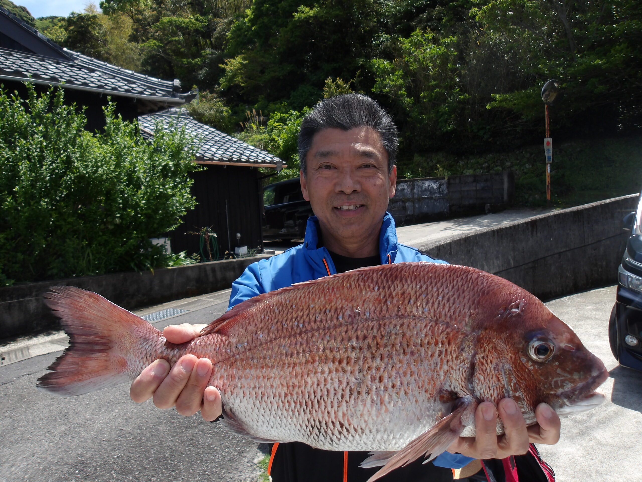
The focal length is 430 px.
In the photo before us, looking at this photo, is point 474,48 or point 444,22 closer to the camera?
point 474,48

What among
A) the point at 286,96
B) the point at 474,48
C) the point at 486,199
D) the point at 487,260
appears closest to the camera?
the point at 487,260

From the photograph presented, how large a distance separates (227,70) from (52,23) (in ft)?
114

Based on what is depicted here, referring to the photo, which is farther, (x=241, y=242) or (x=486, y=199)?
(x=486, y=199)

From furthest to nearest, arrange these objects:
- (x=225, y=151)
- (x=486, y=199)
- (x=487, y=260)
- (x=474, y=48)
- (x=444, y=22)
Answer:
1. (x=444, y=22)
2. (x=474, y=48)
3. (x=486, y=199)
4. (x=225, y=151)
5. (x=487, y=260)

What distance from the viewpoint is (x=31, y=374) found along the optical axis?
5336 millimetres

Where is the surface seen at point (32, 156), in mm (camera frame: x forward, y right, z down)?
(7367, -4947, -1458)

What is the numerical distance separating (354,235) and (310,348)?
646 millimetres

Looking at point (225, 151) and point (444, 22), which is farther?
point (444, 22)

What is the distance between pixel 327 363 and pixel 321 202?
0.79 metres

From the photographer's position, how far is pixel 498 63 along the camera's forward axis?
18.9 m

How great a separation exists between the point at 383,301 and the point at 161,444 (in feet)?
10.1

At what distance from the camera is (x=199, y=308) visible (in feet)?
26.0

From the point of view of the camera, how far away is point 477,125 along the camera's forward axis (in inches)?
792

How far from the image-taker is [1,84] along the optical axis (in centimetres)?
715

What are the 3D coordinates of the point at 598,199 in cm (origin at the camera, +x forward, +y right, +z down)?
(1468, 949, -140)

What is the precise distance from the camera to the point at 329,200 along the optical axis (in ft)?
6.53

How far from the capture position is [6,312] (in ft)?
22.3

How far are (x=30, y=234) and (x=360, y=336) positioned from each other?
26.0ft

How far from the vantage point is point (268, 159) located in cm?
1430

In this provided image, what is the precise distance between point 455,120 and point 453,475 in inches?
821

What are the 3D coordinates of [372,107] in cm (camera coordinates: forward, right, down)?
(208, 25, -65)

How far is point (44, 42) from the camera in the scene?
10508 mm
